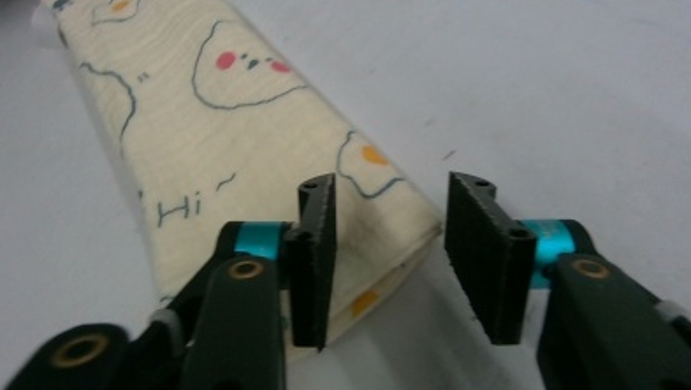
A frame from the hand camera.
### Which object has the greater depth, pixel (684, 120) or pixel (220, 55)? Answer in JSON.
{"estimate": "pixel (220, 55)"}

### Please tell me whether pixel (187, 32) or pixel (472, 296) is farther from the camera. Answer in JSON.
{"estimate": "pixel (187, 32)"}

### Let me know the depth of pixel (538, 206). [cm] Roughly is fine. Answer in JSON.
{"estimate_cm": 11}

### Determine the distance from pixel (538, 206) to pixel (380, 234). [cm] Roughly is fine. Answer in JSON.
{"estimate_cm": 5}

